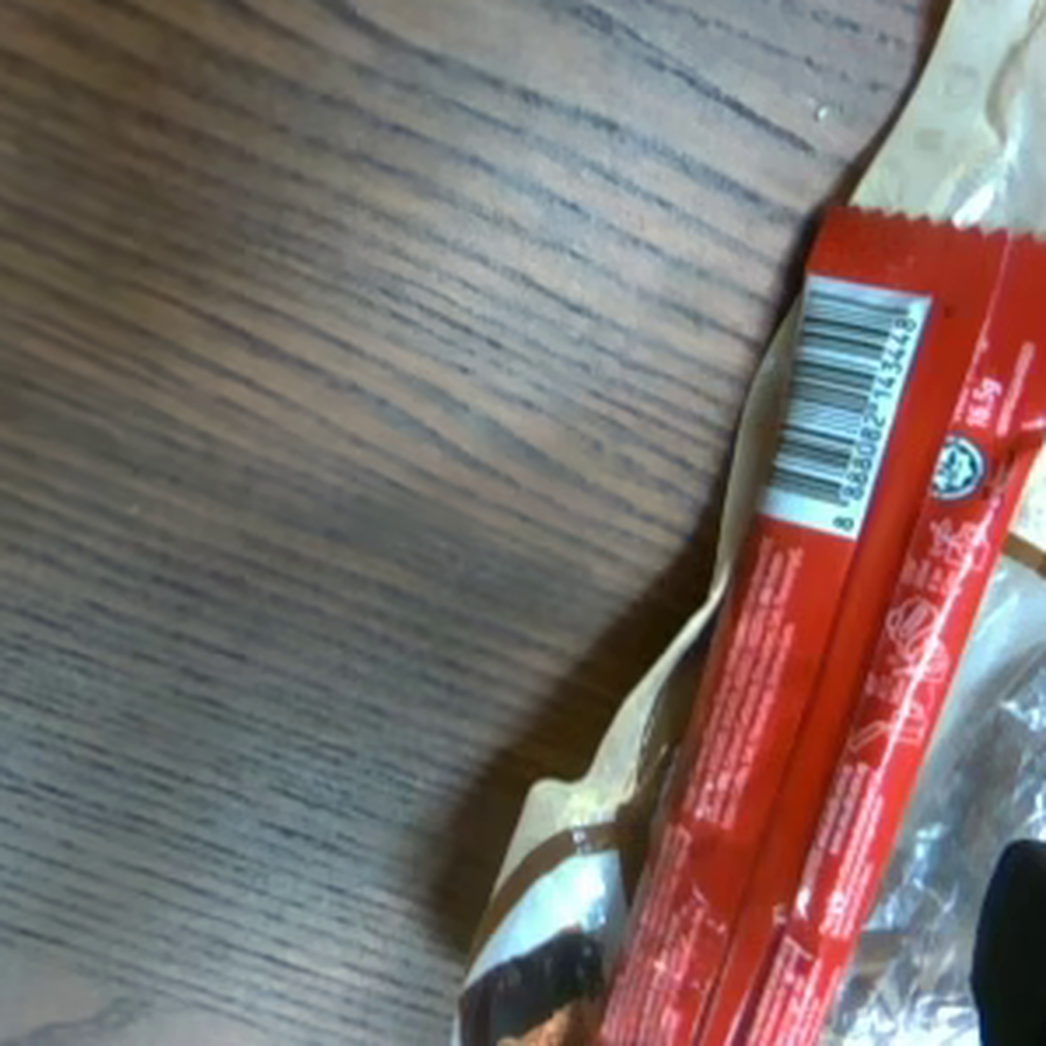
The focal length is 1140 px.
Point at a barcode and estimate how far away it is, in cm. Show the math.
Position in the image: (858, 320)
Edge pixels: (815, 530), (869, 288)
Size in the image = sqrt((869 - 815)^2 + (530 - 288)^2) = 248 px
Physical size: about 3.3 cm
Distance = focal length * physical size / size in the image = 1140 * 3.3 / 248 = 15.2 cm
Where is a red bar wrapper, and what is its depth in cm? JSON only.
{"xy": [942, 309], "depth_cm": 14.4}
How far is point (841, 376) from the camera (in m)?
0.149
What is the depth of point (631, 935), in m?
0.164
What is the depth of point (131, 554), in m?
0.164
